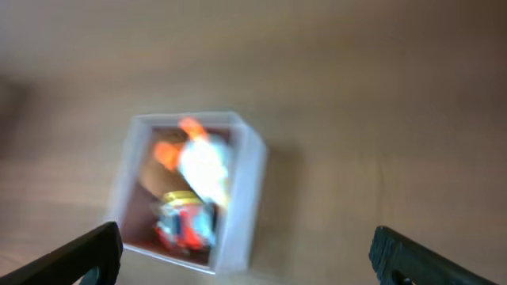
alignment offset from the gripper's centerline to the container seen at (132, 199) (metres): left 0.190, then down 0.180
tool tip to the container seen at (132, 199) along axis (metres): 0.258
